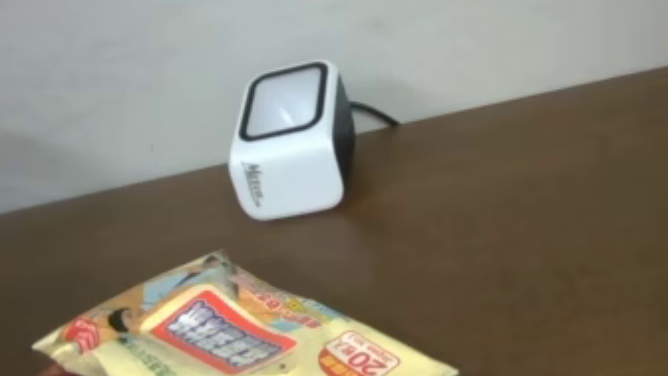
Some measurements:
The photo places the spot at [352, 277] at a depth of 43.5 cm.
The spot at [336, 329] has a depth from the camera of 35.2 cm.
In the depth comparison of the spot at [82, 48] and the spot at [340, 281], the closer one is the spot at [340, 281].
